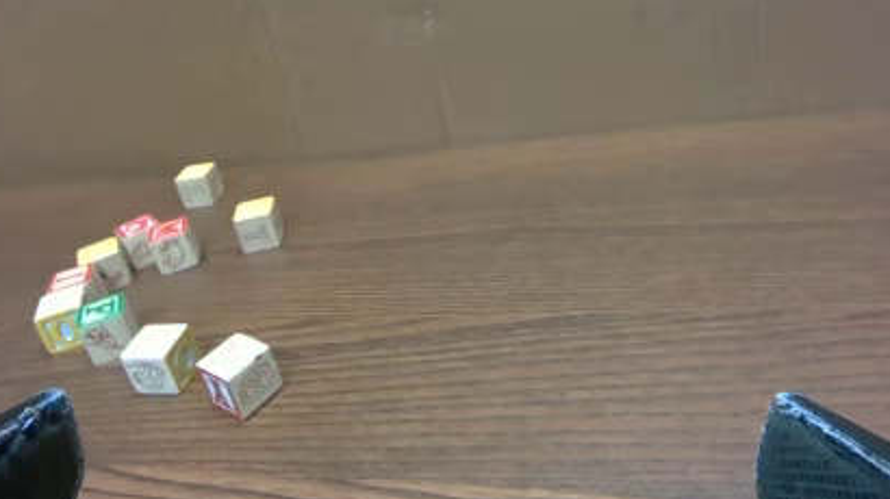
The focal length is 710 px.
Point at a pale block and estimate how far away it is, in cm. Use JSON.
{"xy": [157, 356], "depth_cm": 39.8}
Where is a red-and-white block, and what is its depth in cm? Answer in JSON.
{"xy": [172, 237], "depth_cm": 53.4}
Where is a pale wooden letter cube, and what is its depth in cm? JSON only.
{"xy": [196, 183], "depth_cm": 63.4}
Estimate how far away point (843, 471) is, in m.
0.077
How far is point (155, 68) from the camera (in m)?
0.706
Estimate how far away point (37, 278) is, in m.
0.586
